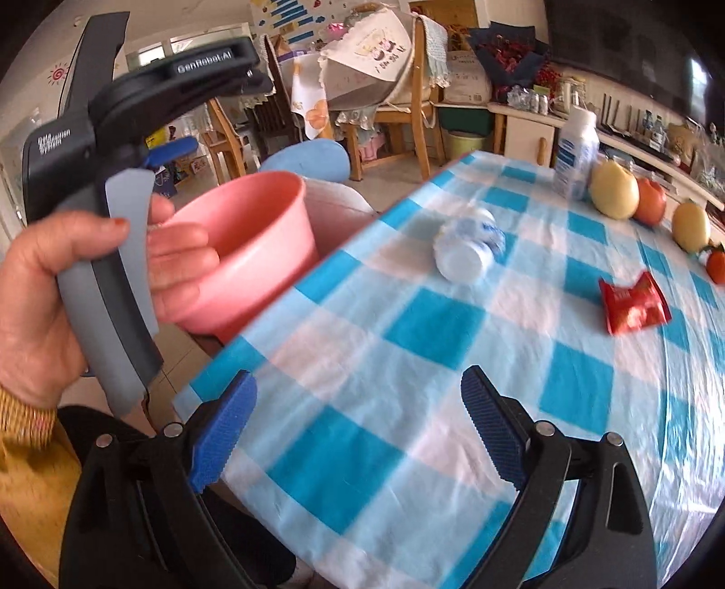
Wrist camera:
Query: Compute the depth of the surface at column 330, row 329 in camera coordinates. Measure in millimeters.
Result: Roughly 194 millimeters.
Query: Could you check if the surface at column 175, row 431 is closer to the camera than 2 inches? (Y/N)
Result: N
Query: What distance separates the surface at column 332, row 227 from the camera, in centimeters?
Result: Somewhere near 33.2 centimeters.
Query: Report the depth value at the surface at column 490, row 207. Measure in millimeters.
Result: Looks like 286 millimeters.
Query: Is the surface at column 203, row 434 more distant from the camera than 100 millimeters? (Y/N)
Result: N
